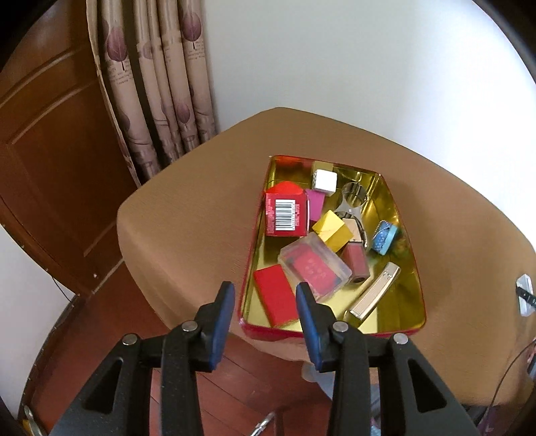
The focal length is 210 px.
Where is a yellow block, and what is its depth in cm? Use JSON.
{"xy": [330, 227], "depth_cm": 22.1}
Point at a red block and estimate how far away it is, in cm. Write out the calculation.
Position in the image: (276, 294)
Endpoints: (261, 301), (291, 288)
Apparent size = √((291 − 261)² + (301 − 288)²) = 33 px
Physical size ≈ 3.2 cm
Distance from the camera = focal length × physical size / apparent size = 210 × 3.2 / 33 = 20.4 cm
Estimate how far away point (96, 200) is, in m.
0.623
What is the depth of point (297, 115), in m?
0.573
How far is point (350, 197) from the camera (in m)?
0.299
